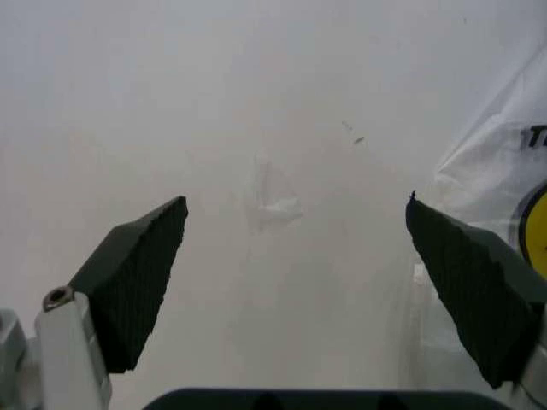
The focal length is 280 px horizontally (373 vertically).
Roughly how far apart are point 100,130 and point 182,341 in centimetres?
24.5

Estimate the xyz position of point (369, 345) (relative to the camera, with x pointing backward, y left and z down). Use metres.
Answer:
(-0.388, -0.136, 0.145)

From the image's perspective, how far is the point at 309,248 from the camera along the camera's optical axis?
0.370m

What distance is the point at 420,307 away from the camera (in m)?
0.349

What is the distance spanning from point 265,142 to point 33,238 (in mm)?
346

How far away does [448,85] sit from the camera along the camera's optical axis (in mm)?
325

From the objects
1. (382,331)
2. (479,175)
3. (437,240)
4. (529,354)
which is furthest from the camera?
(382,331)

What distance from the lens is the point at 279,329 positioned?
393 mm

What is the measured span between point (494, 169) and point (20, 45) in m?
0.581

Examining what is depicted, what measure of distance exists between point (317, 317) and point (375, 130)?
20.1 centimetres

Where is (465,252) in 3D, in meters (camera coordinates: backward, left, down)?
(-0.090, -0.063, 0.011)

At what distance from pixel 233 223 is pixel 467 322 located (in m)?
0.304

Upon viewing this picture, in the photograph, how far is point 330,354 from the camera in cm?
39.5

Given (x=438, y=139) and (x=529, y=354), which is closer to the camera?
(x=529, y=354)

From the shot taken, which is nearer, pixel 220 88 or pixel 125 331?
pixel 125 331

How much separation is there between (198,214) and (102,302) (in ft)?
0.990

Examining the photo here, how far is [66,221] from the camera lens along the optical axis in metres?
0.383

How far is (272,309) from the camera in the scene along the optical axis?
1.275 ft

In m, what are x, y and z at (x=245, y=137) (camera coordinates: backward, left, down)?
(-0.349, 0.033, -0.066)

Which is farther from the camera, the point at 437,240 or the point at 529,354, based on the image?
the point at 437,240

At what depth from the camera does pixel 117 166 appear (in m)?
0.365

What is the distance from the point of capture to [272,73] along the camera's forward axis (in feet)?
1.096

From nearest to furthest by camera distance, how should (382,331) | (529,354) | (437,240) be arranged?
1. (529,354)
2. (437,240)
3. (382,331)
